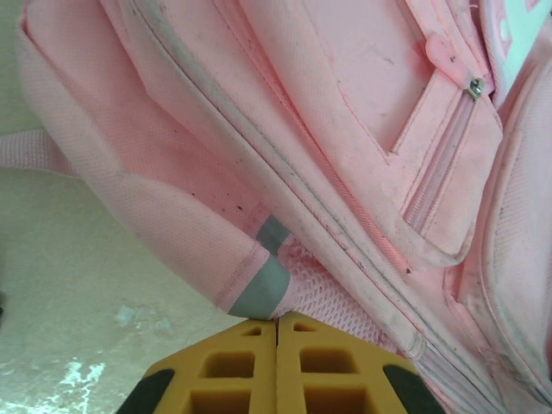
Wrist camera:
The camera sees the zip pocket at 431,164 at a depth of 14.4 centimeters.
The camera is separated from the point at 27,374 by 14.2 centimeters.
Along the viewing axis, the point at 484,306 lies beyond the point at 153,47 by 6.0 centimeters.
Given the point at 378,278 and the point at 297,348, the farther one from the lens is the point at 378,278.
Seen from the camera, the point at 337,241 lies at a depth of 10.6 centimeters.
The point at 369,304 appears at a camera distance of 11.2 centimeters.
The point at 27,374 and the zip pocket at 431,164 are 19.5 centimeters apart.
